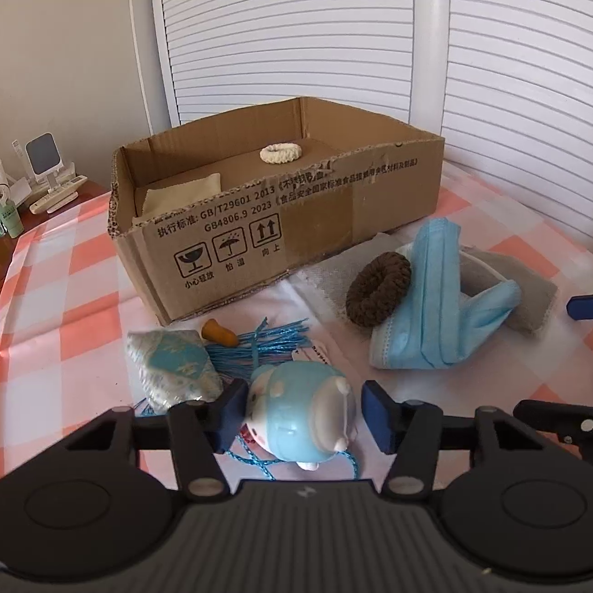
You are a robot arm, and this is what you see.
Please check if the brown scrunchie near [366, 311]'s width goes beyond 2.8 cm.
Yep.
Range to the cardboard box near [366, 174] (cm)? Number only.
22.1
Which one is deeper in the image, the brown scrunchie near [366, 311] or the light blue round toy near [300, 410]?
brown scrunchie
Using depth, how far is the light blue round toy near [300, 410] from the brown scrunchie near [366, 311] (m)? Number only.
0.083
